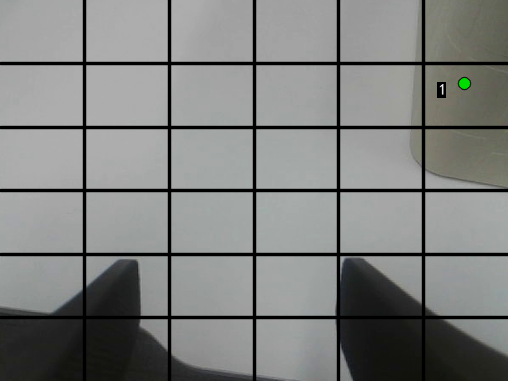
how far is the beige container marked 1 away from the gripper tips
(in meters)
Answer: 0.24 metres
